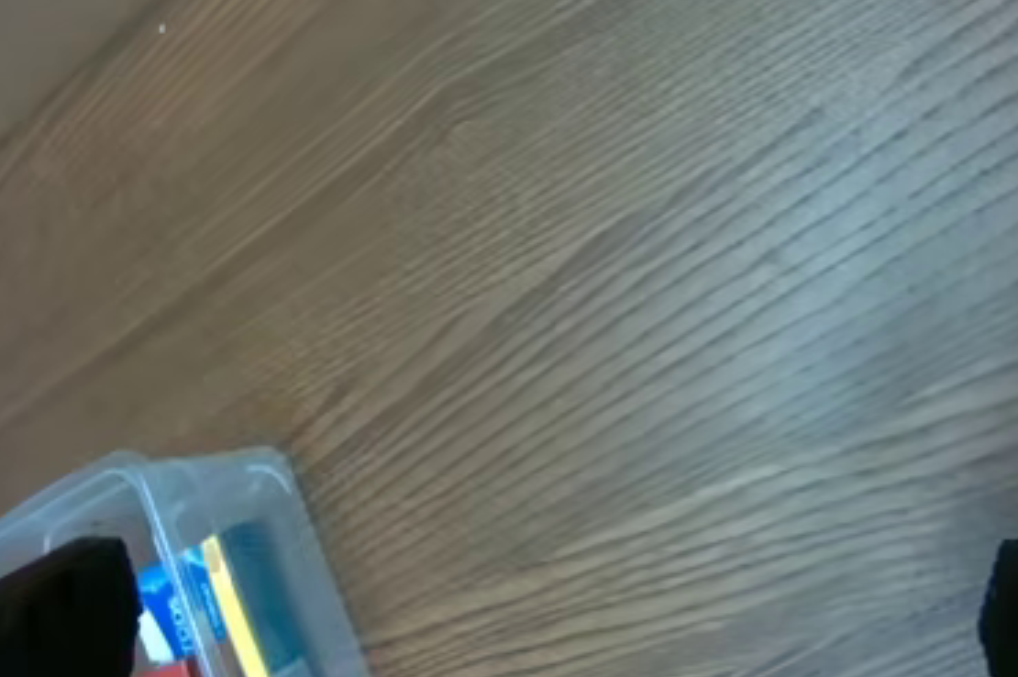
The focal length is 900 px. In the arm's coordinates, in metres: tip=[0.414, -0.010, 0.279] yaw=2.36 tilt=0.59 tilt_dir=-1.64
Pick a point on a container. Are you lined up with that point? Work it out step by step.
Container: at (155, 502)
Going straight down, the gripper lands at: (839, 353)
Error right in the image ≈ -0.270 m
Error up in the image ≈ -0.066 m
Image right, in the arm's axes = (cos(yaw), sin(yaw)) = (cos(2.36), sin(2.36)) = (-0.710, 0.704)
Image up, in the arm's axes = (-sin(yaw), cos(yaw)) = (-0.704, -0.710)
Move = error right * image right + error up * image up = -0.270 * (-0.710, 0.704) + (-0.066) * (-0.704, -0.710) = (0.238, -0.143) m
Goal = tip + move = (0.414, -0.010) + (0.238, -0.143) = (0.652, -0.153) m
Length of the move = sqrt(0.238^2 + (-0.143)^2) = 0.278 m
Lined up (within 0.02 m)? 0.278 >= 0.02, so no
